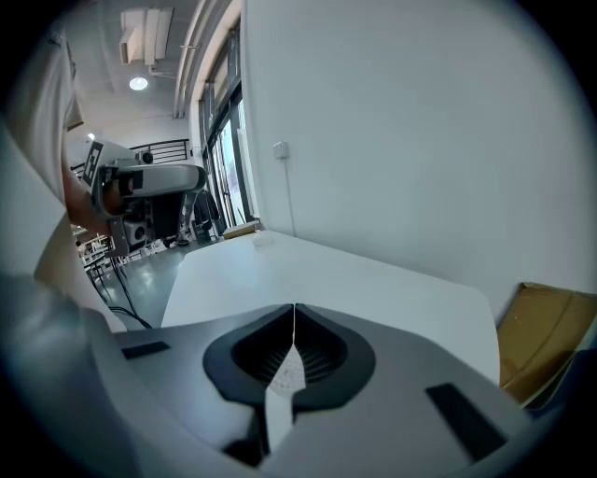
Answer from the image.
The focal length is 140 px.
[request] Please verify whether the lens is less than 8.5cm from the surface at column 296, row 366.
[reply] no
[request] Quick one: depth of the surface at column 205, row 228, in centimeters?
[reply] 325.5cm
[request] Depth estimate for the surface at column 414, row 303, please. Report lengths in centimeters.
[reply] 23.1cm
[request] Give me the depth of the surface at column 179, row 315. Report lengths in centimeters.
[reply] 26.8cm
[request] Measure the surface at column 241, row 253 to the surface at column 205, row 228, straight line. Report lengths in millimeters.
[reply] 3375mm
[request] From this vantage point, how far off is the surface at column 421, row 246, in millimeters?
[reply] 377mm
